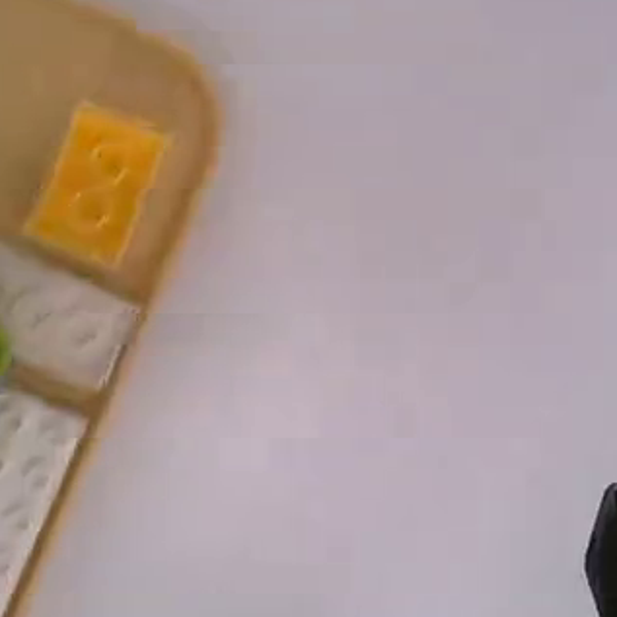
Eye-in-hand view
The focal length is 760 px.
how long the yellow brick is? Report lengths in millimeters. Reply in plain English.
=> close to 50 mm
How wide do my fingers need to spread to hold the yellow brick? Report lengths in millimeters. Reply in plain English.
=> Around 32 mm, I'd say.
